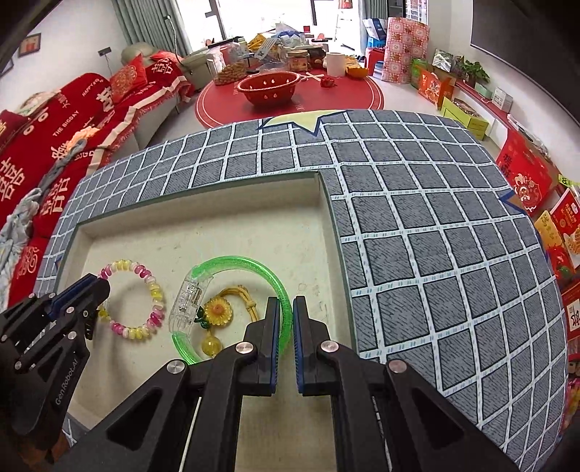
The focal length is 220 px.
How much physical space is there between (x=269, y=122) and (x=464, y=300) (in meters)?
0.301

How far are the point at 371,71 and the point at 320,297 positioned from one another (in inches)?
105.84

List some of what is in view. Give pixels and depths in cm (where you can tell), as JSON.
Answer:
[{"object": "cord", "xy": [218, 312]}, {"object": "clear green bangle", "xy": [254, 263]}, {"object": "tray", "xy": [318, 225], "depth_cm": 17.3}]

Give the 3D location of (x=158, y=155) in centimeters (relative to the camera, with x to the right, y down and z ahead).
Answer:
(-19.1, -14.2, 28.2)

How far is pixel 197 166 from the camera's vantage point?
24.1cm

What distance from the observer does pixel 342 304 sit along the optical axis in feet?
0.402

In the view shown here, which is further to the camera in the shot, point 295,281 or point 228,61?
point 228,61

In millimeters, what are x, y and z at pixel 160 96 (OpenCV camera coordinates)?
(-918, -1132, 1186)

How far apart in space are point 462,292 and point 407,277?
5.2 centimetres

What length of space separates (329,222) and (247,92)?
1.728 ft

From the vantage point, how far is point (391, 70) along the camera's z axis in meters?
1.462

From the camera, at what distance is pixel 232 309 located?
5.76 inches

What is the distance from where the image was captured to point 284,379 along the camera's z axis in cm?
12.0

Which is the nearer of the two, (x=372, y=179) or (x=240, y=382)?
(x=240, y=382)

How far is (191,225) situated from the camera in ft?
0.622

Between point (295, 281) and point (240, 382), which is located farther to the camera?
point (295, 281)

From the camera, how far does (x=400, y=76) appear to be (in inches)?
59.12

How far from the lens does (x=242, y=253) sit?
16.9 cm
